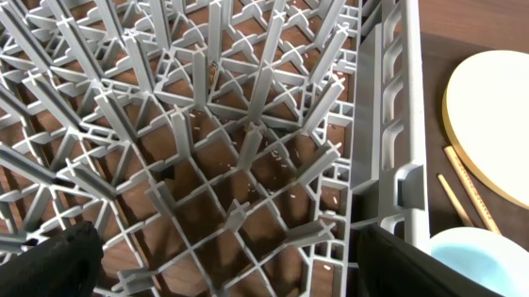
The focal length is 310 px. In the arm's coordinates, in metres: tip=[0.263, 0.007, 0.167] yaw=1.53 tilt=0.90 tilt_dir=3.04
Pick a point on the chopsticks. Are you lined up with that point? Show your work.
Chopsticks: at (470, 189)
Spot straight below the gripper: (210, 261)
Offset right in the image ≈ 0.243 m
Offset up in the image ≈ 0.065 m
Image right, in the arm's axes = (cos(yaw), sin(yaw)) = (cos(1.53), sin(1.53)) = (0.041, 0.999)
Image up, in the arm's axes = (-sin(yaw), cos(yaw)) = (-0.999, 0.041)
Move = offset right × image right + offset up × image up = 0.243 × (0.041, 0.999) + 0.065 × (-0.999, 0.041) = (-0.055, 0.245) m
Target = tip + move = (0.263, 0.007) + (-0.055, 0.245) = (0.208, 0.252) m
Length of the move = √((-0.055)² + 0.245²) = 0.251 m
Lined up (within 0.02 m)? 0.251 ≥ 0.02, so no
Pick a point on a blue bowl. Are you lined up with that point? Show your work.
Blue bowl: at (477, 257)
Spot straight below the gripper: (210, 261)
Offset right in the image ≈ 0.204 m
Offset up in the image ≈ 0.003 m
Image right, in the arm's axes = (cos(yaw), sin(yaw)) = (cos(1.53), sin(1.53)) = (0.041, 0.999)
Image up, in the arm's axes = (-sin(yaw), cos(yaw)) = (-0.999, 0.041)
Move = offset right × image right + offset up × image up = 0.204 × (0.041, 0.999) + 0.003 × (-0.999, 0.041) = (0.005, 0.204) m
Target = tip + move = (0.263, 0.007) + (0.005, 0.204) = (0.268, 0.211) m
Length of the move = √(0.005² + 0.204²) = 0.204 m
Lined up (within 0.02 m)? 0.204 ≥ 0.02, so no
